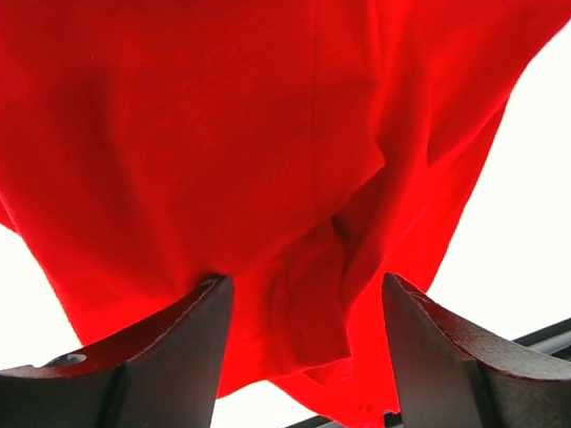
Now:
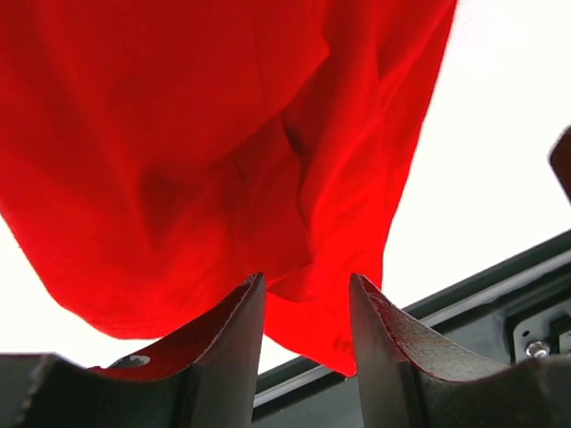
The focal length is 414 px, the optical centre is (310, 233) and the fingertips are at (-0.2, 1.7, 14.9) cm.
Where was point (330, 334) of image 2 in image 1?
[356, 400]
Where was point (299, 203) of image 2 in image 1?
[340, 291]
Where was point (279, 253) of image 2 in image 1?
[317, 335]
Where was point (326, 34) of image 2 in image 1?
[381, 142]
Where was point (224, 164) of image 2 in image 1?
[273, 260]
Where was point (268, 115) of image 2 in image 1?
[318, 220]
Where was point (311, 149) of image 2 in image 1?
[357, 238]
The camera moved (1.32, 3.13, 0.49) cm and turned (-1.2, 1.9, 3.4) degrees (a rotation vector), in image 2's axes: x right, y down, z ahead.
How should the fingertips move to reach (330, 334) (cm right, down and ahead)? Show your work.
Match in image 1: (356, 400)
Lens distortion: small
Without the rotation = (356, 400) rotated by (1.2, -1.9, -3.4) degrees = (351, 387)
Shift in y = 387 − 334 = 53 px
Pixels from centre = 387 − 233 = 154 px
Depth = (focal length × move down − pixels from centre × move ahead) ÷ shift = (414 × 3.13 − 154 × 0.49) ÷ 53 = (1295.82 − 75.46) ÷ 53 = 1220.36 ÷ 53 = 23.0 cm
Right of the camera = (x − centre x) × depth ÷ focal length = (330 − 310) × 23.0 ÷ 414 = 1.1 cm
Down from the camera = (y − centre y) × depth ÷ focal length = (334 − 233) × 23.0 ÷ 414 = 5.6 cm
From the fingertips = (right, down, depth) − fingertips = (1.1, 5.6, 23.0) − (-0.2, 1.7, 14.9) = (1.3, 3.9, 8.1) cm
Would closing now pinch that exact spot? no
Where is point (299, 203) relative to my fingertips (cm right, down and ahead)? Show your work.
Match in image 1: (340, 291)
Lens distortion: small
Without the rotation = (340, 291) rotated by (1.2, -1.9, -3.4) degrees = (329, 281)
Shift in y = 281 − 203 = 78 px
Pixels from centre = 281 − 233 = 48 px
Depth = (focal length × move down − pixels from centre × move ahead) ÷ shift = (414 × 3.13 − 48 × 0.49) ÷ 78 = (1295.82 − 23.52) ÷ 78 = 1272.3 ÷ 78 = 16.3 cm
Right of the camera = (x − centre x) × depth ÷ focal length = (299 − 310) × 16.3 ÷ 414 = -0.4 cm
Down from the camera = (y − centre y) × depth ÷ focal length = (203 − 233) × 16.3 ÷ 414 = -1.2 cm
From the fingertips = (right, down, depth) − fingertips = (-0.4, -1.2, 16.3) − (-0.2, 1.7, 14.9) = (-0.2, -2.9, 1.4) cm
Would closing now pinch that exact spot? no
